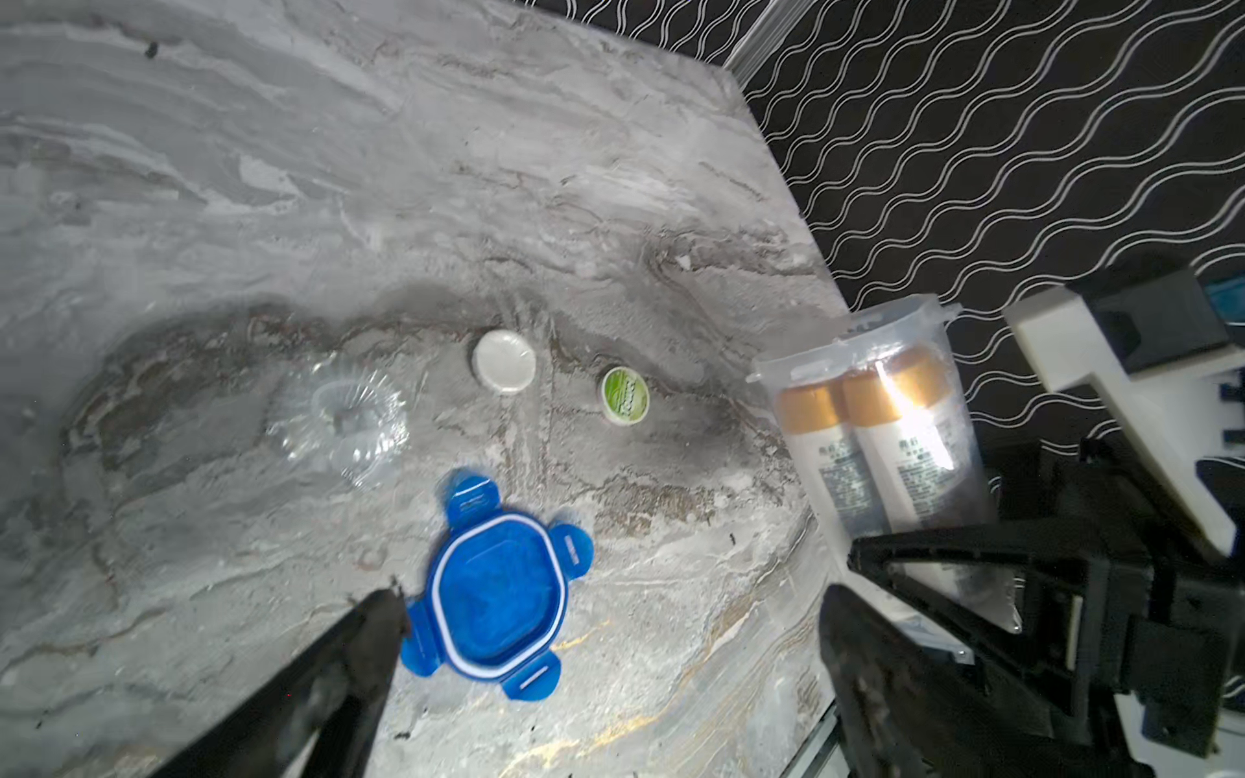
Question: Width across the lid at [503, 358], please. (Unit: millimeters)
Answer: 44

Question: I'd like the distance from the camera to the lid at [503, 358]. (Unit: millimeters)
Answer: 307

